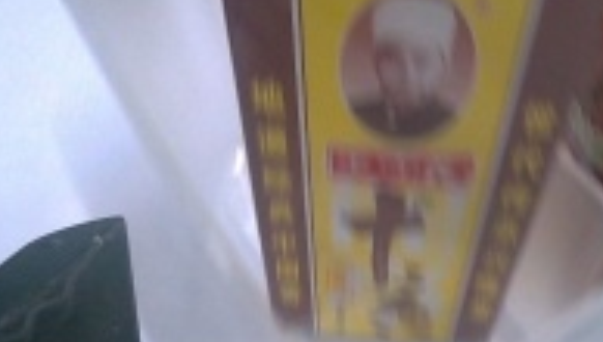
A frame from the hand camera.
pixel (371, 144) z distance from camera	12.2 cm
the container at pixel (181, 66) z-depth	21.3 cm
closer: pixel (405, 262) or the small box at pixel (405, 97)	the small box at pixel (405, 97)
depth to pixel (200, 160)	23.2 cm
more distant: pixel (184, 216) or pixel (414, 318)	pixel (184, 216)
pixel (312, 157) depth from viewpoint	12.7 cm
